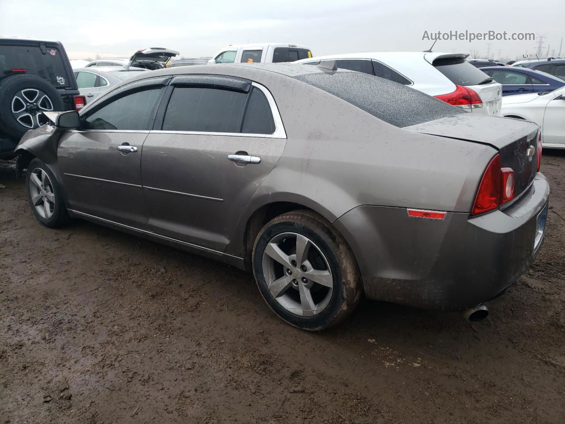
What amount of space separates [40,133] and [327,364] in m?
3.64

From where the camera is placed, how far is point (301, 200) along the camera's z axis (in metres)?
2.61

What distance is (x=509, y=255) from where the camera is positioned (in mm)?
2270

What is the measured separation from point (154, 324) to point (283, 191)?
1.20 metres

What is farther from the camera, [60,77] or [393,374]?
[60,77]

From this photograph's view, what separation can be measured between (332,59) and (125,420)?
6.38 m

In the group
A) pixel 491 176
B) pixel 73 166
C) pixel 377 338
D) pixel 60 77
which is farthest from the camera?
pixel 60 77

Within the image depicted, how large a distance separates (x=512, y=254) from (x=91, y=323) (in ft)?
8.28

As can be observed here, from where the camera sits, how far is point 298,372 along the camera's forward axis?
8.16ft

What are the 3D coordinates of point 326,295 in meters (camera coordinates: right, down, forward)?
(0.26, 0.49, 2.72)

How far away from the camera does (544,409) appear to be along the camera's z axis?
2.15m

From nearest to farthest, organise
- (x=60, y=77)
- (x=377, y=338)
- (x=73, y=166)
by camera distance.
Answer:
(x=377, y=338), (x=73, y=166), (x=60, y=77)

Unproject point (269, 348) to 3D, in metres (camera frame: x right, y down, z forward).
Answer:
(-0.08, 0.79, 2.70)

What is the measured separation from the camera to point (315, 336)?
9.21 feet

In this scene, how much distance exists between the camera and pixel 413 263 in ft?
7.61

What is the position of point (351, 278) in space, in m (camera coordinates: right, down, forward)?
(0.38, 0.36, 2.53)

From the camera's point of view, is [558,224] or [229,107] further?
[558,224]

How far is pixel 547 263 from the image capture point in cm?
366

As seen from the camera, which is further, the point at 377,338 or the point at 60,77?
the point at 60,77

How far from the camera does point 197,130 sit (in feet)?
10.6

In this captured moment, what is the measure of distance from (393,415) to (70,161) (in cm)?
343

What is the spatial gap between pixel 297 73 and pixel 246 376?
6.29ft

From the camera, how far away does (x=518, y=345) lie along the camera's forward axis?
8.70 ft
